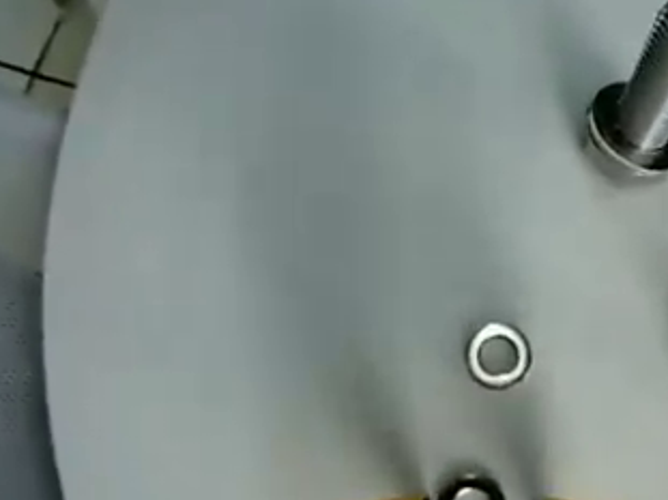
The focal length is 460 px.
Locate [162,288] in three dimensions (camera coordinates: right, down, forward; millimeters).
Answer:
(-66, 12, 164)

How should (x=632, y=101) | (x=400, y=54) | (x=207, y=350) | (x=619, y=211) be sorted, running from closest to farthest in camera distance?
(x=632, y=101)
(x=619, y=211)
(x=207, y=350)
(x=400, y=54)

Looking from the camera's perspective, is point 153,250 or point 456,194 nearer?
point 456,194

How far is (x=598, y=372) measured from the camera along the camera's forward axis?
0.111 metres

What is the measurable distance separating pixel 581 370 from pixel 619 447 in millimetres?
26

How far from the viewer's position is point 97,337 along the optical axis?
167mm

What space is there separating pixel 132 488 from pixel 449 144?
0.168 meters

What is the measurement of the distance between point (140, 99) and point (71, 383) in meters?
0.134

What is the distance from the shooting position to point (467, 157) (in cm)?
14.6

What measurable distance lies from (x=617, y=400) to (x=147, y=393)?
157mm

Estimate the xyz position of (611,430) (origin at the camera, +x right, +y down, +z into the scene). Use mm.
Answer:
(76, 51, 104)

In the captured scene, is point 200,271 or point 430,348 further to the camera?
point 200,271

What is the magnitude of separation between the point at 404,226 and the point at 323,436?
0.070 meters

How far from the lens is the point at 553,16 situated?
0.528ft

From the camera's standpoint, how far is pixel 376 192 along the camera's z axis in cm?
15.1

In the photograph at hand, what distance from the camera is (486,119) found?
0.150m

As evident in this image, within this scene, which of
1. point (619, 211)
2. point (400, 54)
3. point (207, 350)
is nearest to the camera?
point (619, 211)

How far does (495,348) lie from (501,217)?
0.136 feet

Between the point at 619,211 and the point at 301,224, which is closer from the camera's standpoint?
the point at 619,211

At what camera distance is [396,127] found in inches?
6.23

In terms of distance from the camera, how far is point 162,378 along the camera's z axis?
152 millimetres

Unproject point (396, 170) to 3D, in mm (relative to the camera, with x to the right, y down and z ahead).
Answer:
(20, -27, 152)

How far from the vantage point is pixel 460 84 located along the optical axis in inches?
6.23
